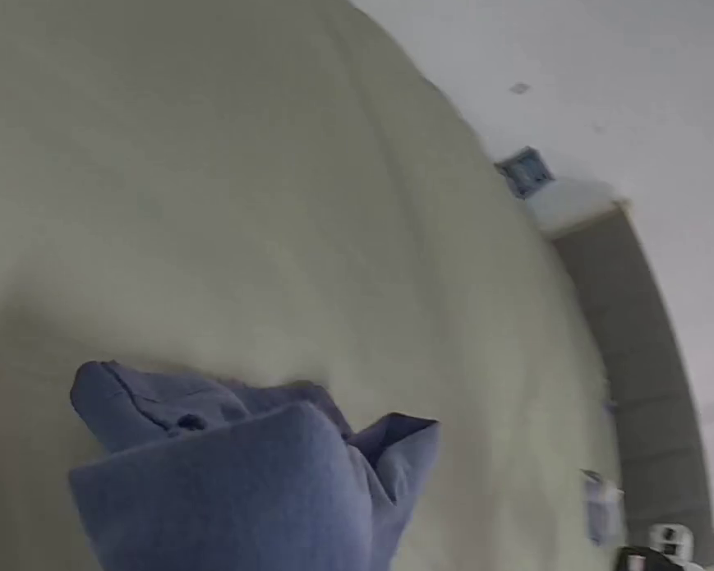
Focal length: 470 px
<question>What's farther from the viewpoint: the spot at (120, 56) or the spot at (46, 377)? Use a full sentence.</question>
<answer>Out of the spot at (120, 56) and the spot at (46, 377), the one further from the camera is the spot at (120, 56).</answer>
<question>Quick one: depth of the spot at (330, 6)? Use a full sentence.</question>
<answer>The camera sees the spot at (330, 6) at a depth of 68.5 cm.</answer>
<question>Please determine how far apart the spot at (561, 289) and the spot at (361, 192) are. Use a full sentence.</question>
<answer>A straight line from the spot at (561, 289) to the spot at (361, 192) would be 104.7 cm long.</answer>
